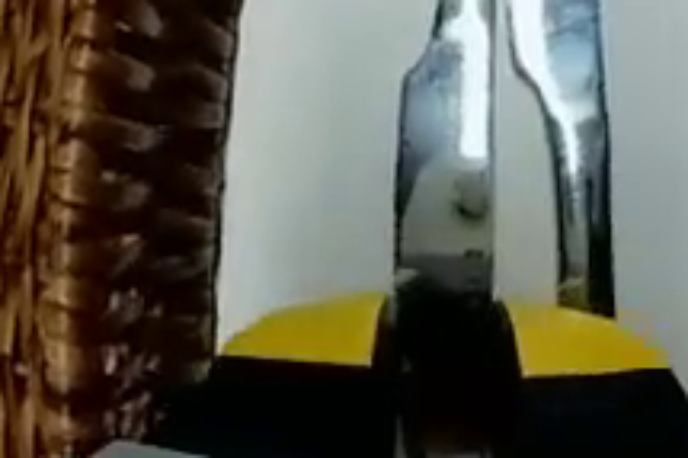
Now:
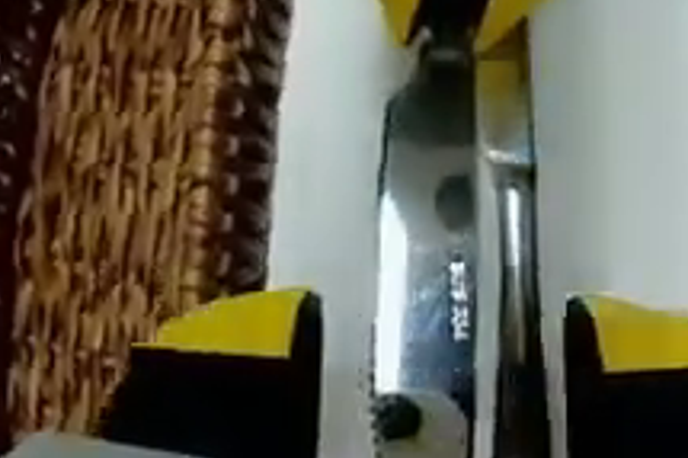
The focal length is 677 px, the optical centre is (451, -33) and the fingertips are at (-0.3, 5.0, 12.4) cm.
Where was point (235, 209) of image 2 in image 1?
[152, 174]
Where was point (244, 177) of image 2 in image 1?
[173, 125]
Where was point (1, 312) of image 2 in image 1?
out of view
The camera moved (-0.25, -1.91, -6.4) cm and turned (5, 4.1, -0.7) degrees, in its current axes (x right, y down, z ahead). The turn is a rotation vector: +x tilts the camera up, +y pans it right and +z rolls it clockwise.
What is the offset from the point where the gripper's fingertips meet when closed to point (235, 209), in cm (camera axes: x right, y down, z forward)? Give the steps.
Same point in image 1: (152, 174)
Lens distortion: large, but it has little effect on this depth
Corrected for the turn = (152, 174) rotated by (-5, -4.1, 0.7) degrees = (78, 245)
Shift in x = 78 - 235 = -157 px
Pixels from centre = 78 - 451 = -373 px
Depth = (focal length * move right - pixels from centre * move ahead) / shift = (677 * (-0.25) - (-373) * (-6.4)) / (-157) = (-169.25 - 2387.2) / (-157) = -2556.45 / (-157) = 16.3 cm
Right of the camera ≈ -5.7 cm
Down from the camera ≈ 6.3 cm
From the fingertips = (right, down, depth) - fingertips = (-5.7, 6.3, 16.3) - (-0.3, 5.0, 12.4) = (-5.4, 1.3, 3.9) cm
Between the fingers? no
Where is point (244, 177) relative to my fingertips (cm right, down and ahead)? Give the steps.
Same point in image 1: (173, 125)
Lens distortion: large, but it has little effect on this depth
Corrected for the turn = (173, 125) rotated by (-5, -4.1, 0.7) degrees = (104, 191)
Shift in x = 104 - 244 = -140 px
Pixels from centre = 104 - 451 = -347 px
Depth = (focal length * move right - pixels from centre * move ahead) / shift = (677 * (-0.25) - (-347) * (-6.4)) / (-140) = (-169.25 - 2220.8) / (-140) = -2390.05 / (-140) = 17.1 cm
Right of the camera ≈ -5.6 cm
Down from the camera ≈ 5.7 cm
From the fingertips = (right, down, depth) - fingertips = (-5.6, 5.7, 17.1) - (-0.3, 5.0, 12.4) = (-5.3, 0.7, 4.7) cm
Between the fingers? no
